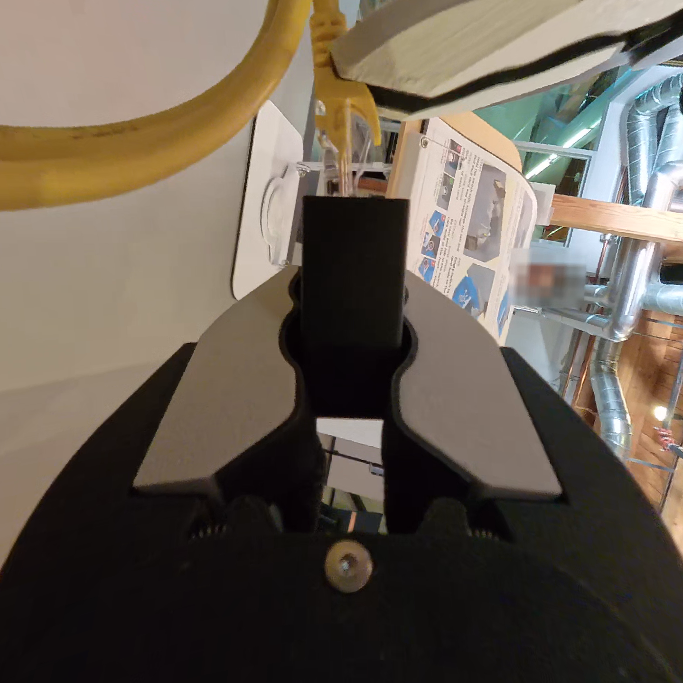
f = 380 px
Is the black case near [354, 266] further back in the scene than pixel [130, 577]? Yes.
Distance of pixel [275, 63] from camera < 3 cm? No.
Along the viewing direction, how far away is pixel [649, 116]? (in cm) Approx. 300.5 cm.
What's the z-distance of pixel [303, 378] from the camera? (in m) Approx. 0.083 m.
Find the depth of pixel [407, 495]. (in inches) Approx. 3.2 in.
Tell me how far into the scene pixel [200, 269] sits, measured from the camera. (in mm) Approx. 357 mm.
